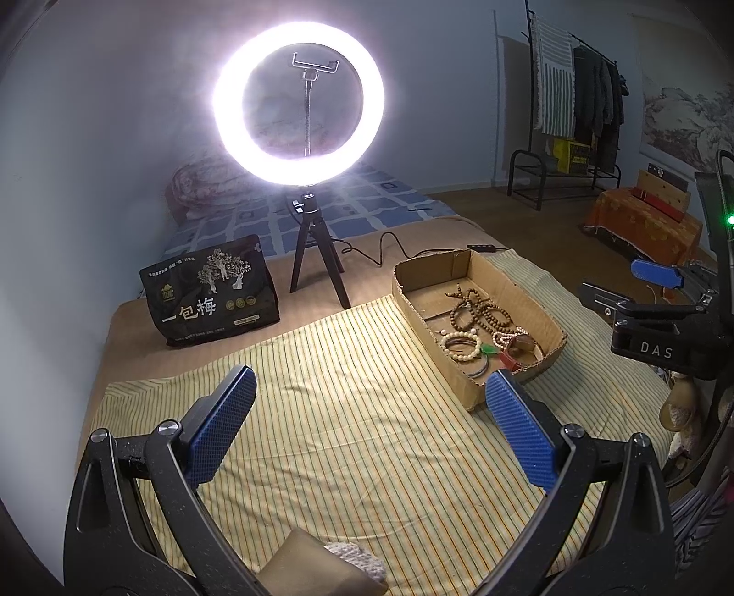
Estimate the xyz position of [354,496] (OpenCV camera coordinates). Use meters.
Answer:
(-0.014, 0.218, 0.240)

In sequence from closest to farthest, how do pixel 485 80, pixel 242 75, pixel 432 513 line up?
pixel 432 513 < pixel 242 75 < pixel 485 80

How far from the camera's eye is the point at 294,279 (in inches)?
21.17

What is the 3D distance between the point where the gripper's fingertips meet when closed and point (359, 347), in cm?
28.9

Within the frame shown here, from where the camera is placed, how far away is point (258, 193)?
3.592 feet

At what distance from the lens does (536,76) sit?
1.215 metres

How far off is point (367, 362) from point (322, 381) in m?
0.069

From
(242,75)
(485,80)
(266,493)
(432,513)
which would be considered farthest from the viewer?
(485,80)

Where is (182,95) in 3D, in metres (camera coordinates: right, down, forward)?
(-0.962, -1.011, 0.967)

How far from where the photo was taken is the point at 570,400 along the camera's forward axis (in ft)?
0.952

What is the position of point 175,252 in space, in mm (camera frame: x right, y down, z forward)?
(-660, -126, 803)

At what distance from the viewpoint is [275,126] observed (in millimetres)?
332

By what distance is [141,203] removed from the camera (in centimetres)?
70.9

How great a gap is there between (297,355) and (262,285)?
0.131 m

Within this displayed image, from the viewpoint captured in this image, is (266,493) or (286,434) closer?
(266,493)

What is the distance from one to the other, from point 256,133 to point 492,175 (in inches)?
85.42

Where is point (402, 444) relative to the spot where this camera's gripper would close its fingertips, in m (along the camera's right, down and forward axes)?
(0.040, 0.142, 0.156)

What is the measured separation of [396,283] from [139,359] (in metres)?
0.499

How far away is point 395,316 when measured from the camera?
46.1 cm

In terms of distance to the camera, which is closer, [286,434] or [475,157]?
[286,434]

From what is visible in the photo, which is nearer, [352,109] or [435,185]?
[352,109]

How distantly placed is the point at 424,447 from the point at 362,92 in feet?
1.630

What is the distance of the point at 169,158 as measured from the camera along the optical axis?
3.131 feet

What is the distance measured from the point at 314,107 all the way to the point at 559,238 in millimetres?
1521

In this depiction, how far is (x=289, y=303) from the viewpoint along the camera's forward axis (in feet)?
1.699

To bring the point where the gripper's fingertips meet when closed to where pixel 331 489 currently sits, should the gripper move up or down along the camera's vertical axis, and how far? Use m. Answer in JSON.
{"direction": "down", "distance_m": 0.180}

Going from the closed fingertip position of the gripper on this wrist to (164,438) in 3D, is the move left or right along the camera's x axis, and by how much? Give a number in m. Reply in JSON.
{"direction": "left", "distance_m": 0.057}
